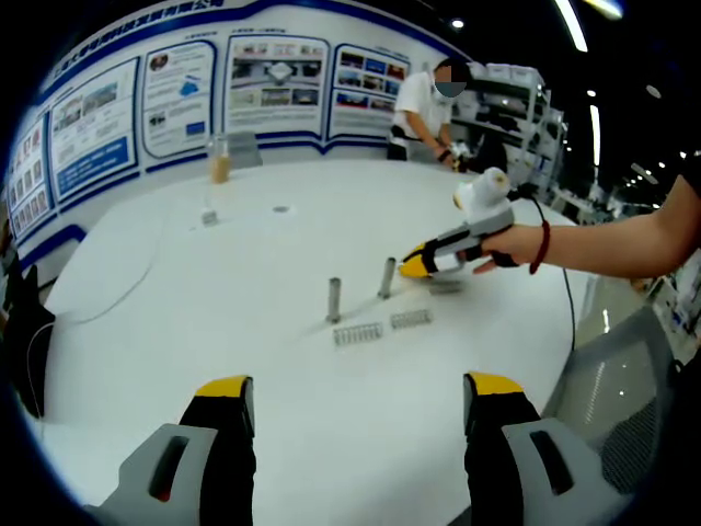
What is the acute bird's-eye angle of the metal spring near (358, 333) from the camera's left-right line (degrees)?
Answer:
Around 14 degrees
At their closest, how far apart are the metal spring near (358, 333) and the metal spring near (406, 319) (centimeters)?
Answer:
Around 1.4 cm
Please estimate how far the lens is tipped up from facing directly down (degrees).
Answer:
Around 55 degrees
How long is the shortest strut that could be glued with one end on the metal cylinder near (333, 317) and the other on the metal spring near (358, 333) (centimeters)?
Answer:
Around 1.0 cm
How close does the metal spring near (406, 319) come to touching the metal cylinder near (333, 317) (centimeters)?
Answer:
Around 6.2 cm
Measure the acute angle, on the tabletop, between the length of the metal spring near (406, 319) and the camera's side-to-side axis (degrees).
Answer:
Around 16 degrees
